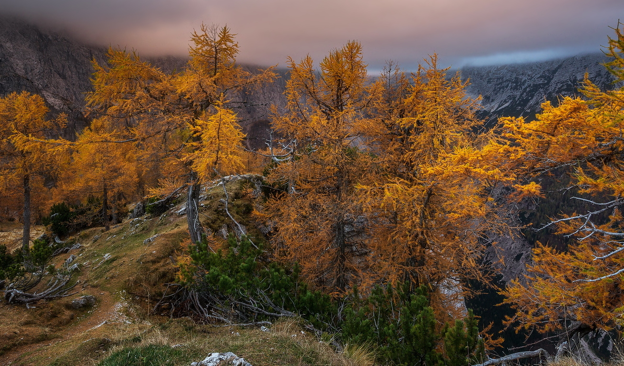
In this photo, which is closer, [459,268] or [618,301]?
[618,301]

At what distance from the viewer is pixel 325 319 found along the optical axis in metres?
7.59

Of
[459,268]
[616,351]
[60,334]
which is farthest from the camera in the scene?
[459,268]

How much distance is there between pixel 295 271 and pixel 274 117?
16.4ft

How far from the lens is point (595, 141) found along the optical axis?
758cm

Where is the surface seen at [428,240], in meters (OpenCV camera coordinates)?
(3.53, 1.68, 10.52)

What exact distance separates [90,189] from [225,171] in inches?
645

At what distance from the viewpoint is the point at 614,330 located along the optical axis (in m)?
9.17

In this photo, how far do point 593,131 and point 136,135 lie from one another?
41.3 ft

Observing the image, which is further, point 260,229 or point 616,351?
point 260,229

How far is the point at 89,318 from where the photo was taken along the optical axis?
9.95 m

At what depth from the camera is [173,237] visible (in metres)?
14.3

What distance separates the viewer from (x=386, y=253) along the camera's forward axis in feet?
40.0

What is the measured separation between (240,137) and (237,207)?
28.5 ft

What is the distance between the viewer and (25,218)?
1691 centimetres

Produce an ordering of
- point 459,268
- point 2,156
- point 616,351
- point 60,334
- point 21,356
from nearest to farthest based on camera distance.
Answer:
point 616,351
point 21,356
point 60,334
point 459,268
point 2,156

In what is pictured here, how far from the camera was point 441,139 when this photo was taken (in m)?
10.1

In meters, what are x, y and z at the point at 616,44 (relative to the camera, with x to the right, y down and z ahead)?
(5.00, -2.30, 5.30)

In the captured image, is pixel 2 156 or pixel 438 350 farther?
pixel 2 156

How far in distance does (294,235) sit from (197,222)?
3.53m

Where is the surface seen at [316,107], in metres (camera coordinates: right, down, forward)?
(0.14, -2.62, 11.16)

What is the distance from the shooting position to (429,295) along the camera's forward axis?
39.5ft

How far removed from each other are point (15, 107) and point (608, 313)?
76.8 ft
